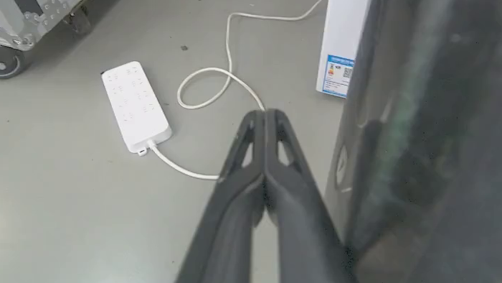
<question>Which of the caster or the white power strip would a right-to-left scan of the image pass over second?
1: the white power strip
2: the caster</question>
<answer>2</answer>
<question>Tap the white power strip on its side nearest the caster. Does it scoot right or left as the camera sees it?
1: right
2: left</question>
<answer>1</answer>
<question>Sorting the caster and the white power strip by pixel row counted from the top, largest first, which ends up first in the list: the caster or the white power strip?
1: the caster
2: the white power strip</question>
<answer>2</answer>
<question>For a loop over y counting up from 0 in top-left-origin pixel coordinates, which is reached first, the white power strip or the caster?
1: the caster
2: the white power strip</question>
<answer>1</answer>
